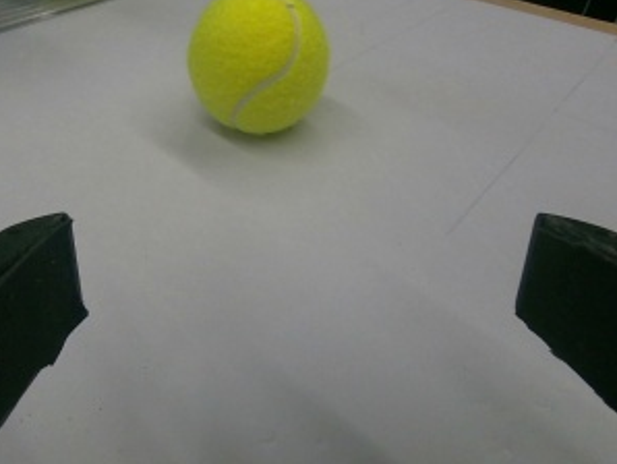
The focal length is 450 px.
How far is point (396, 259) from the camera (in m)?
0.17
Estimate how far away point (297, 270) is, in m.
0.16
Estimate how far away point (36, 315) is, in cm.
7.3
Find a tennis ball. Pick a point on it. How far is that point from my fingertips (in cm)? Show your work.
Where the fingertips would meet: pixel (295, 241), depth ≈ 11.2 cm
Tennis ball: pixel (259, 42), depth ≈ 18.3 cm
Ahead = object depth - fingertip depth = 18.3 - 11.2 = 7.1 cm
Right of the fingertips ≈ -0.9 cm
Down from the fingertips ≈ -7.7 cm
Distance = √(ahead² + right² + down²) = √(7.1² + (-0.9)² + (-7.7)²) = 10.5 cm
